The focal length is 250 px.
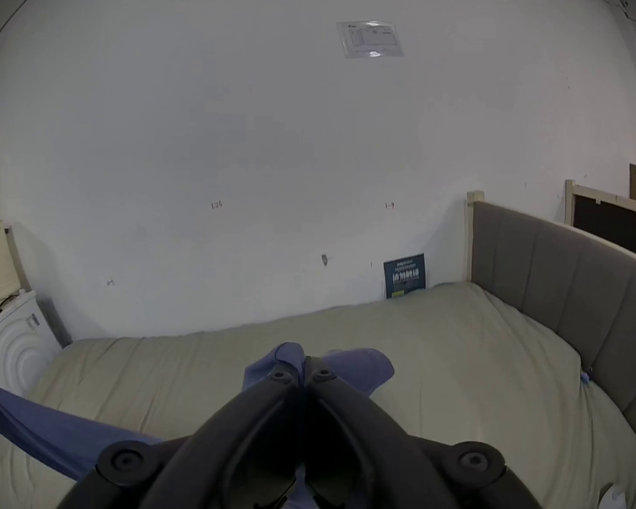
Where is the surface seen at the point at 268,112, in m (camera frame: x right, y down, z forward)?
(-0.160, -0.477, 0.739)

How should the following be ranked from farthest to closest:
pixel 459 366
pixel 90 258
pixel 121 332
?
pixel 121 332, pixel 90 258, pixel 459 366

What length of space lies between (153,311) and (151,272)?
195mm

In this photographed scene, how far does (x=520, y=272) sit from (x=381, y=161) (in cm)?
58.6

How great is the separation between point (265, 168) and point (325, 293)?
1.690ft

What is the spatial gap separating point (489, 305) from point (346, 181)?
0.64 meters

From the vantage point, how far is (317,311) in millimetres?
958

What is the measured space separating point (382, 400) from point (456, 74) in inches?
44.61

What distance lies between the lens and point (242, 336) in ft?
2.78

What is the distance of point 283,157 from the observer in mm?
793

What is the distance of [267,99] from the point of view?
2.374ft

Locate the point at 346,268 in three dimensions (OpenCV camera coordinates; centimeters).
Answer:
(11.0, 5.1, 93.8)

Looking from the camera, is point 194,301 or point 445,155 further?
point 194,301

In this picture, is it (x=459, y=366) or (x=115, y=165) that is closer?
(x=459, y=366)

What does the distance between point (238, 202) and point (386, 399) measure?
2.461ft

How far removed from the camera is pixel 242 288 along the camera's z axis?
923 millimetres

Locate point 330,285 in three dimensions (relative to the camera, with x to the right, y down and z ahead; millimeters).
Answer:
(48, 120, 952)

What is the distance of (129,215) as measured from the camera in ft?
2.61

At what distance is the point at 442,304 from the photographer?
30.89 inches

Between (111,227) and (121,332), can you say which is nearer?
(111,227)

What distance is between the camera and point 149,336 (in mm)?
954

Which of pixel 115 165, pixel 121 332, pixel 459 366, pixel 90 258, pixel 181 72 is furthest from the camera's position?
pixel 121 332

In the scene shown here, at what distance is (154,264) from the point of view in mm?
863
